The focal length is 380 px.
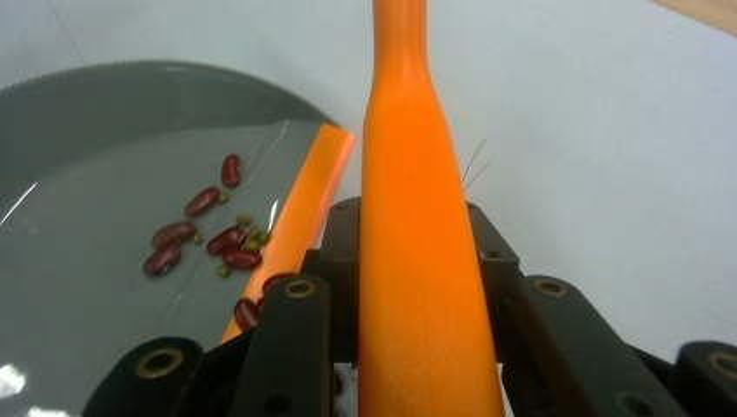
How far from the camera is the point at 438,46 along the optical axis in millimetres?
219

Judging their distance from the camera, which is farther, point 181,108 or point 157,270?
point 181,108

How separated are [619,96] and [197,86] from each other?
213mm

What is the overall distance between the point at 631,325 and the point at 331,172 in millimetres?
131

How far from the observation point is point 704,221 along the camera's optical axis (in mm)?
153

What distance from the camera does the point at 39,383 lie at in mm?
131

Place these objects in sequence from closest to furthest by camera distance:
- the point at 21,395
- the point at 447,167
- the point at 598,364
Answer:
the point at 598,364 → the point at 447,167 → the point at 21,395

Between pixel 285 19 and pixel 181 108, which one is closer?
pixel 181 108

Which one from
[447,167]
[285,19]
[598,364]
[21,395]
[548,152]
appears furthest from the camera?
[285,19]

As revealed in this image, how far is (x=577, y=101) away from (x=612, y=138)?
0.088ft

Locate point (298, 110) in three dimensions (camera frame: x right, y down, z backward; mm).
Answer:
(-36, -50, -194)

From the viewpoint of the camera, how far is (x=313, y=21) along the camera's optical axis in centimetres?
23.7

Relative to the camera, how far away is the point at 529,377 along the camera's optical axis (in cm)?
6.6

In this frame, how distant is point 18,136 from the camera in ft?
0.54

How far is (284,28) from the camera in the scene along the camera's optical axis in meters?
0.23

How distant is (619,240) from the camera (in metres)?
0.15

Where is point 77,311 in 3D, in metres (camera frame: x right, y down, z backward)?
(-0.112, 0.040, -0.144)

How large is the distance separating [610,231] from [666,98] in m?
0.09

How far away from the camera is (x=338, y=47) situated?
0.729ft

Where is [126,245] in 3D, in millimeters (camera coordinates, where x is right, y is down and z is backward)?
(-102, 16, -159)

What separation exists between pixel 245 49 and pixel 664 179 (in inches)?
8.98

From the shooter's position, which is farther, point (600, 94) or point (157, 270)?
point (600, 94)

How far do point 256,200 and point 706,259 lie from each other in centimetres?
18.3
